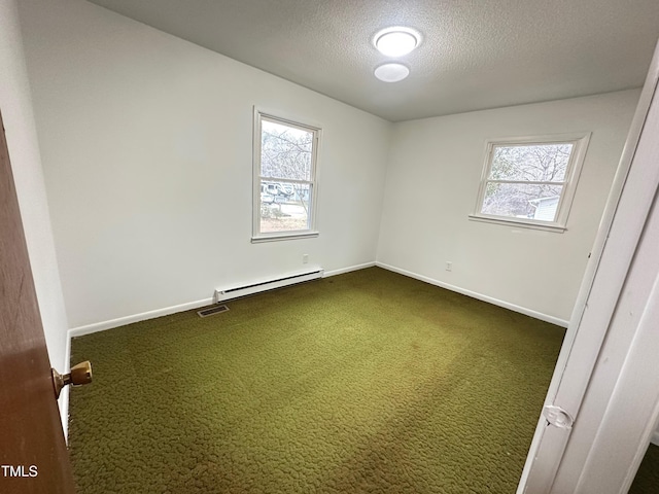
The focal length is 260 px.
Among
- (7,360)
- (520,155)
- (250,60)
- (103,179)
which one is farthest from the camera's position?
(520,155)

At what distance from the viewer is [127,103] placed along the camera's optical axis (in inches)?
76.8

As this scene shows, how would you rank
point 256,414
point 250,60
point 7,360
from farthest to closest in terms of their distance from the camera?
point 250,60 → point 256,414 → point 7,360

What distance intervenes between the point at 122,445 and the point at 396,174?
13.3ft

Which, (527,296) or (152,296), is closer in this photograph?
(152,296)

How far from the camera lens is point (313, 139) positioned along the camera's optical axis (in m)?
3.19

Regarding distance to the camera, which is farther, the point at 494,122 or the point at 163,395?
the point at 494,122

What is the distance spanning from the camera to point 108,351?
6.28 ft

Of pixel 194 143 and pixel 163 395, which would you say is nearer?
pixel 163 395

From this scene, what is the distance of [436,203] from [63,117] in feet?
12.5

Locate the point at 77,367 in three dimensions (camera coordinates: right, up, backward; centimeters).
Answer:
(-59, -28, -61)

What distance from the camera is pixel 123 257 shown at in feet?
7.06

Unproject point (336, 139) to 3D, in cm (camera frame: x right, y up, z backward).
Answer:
(9, 138, -335)

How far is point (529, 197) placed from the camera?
2938 millimetres

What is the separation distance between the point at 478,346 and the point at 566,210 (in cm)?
173

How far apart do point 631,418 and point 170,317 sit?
112 inches

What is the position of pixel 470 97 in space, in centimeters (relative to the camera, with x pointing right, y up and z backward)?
(149, 159, -277)

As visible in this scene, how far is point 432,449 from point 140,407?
1.65m

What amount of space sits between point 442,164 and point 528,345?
236 centimetres

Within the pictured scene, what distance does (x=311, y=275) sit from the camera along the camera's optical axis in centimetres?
357

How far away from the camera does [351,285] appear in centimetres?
357

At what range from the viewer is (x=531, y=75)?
2197mm

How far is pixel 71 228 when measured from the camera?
1900 millimetres
